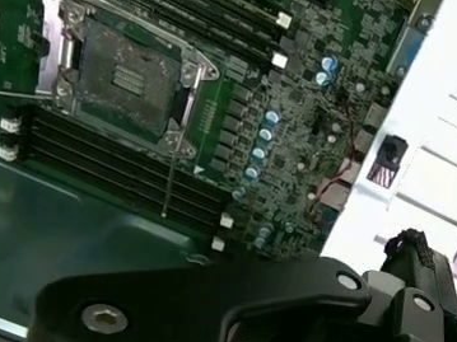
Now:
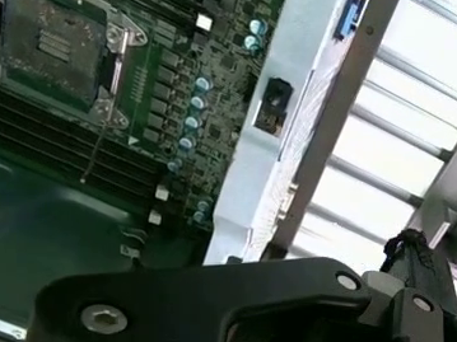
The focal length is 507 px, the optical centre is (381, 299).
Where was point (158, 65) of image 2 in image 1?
[229, 99]
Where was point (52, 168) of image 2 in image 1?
[118, 195]
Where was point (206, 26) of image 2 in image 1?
[282, 63]
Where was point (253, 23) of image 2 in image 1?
[325, 60]
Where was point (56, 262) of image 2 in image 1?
hidden
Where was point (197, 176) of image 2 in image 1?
[260, 203]
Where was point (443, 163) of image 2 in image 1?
out of view
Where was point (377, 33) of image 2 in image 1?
hidden
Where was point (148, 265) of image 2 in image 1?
hidden
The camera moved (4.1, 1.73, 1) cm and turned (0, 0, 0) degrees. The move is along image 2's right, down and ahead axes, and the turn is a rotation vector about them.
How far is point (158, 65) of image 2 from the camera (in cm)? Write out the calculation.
Same point in image 1: (229, 99)
Lens distortion: small
Without the rotation = (229, 99) rotated by (0, 0, 0) degrees = (229, 99)
Parallax in x = 229 - 158 = 71 px
Pixels from centre = 229 - 381 = -152 px
Depth = (focal length * move right - pixels from centre * move ahead) / parallax = (507 * 4.1 - (-152) * 1) / 71 = (2078.7 - (-152)) / 71 = 2230.7 / 71 = 31.4 cm
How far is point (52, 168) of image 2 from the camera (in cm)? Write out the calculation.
Same point in image 1: (118, 195)
Lens distortion: too large to triangulate
Depth ≈ 34.9 cm
